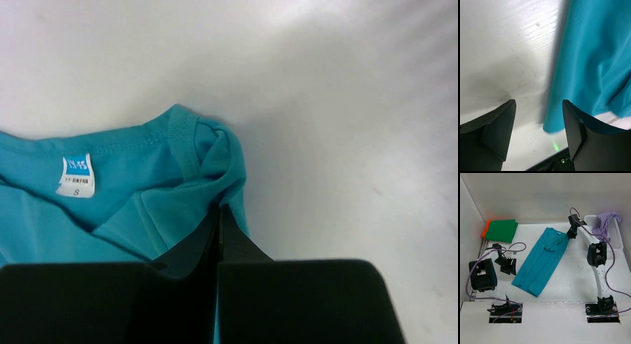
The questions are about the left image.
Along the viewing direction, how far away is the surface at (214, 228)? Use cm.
Approximately 11.0 centimetres

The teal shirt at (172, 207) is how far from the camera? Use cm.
Approximately 16.5 centimetres

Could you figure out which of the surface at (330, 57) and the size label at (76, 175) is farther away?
The size label at (76, 175)

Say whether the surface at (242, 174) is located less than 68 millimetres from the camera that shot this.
No

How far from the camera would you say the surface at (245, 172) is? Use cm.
Approximately 15.8 centimetres

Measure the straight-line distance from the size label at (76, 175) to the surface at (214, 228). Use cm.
Approximately 11.5 centimetres

